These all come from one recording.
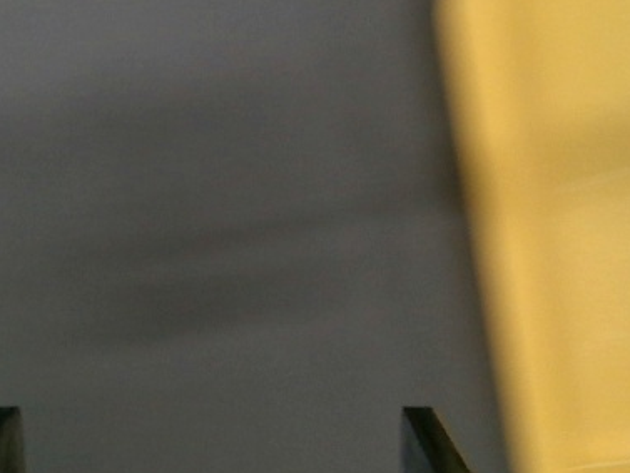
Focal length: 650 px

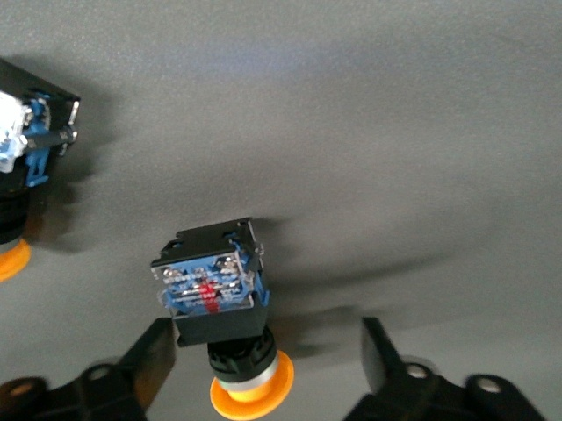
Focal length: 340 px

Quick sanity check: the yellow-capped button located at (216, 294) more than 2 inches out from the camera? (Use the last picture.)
yes
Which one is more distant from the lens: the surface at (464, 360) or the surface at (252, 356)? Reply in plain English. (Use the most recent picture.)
In terms of distance to the camera, between the surface at (464, 360) and the surface at (252, 356) the larger belongs to the surface at (464, 360).
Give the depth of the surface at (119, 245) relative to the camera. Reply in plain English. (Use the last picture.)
The surface at (119, 245) sits 5.9 inches from the camera.
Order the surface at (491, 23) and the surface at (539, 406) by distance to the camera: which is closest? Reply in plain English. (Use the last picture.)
From the camera's viewpoint, the closer of the surface at (491, 23) and the surface at (539, 406) is the surface at (491, 23).
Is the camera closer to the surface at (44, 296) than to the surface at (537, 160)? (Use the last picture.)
no
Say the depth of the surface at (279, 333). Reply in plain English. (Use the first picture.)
Relative to the camera, the surface at (279, 333) sits at a depth of 13.9 inches.
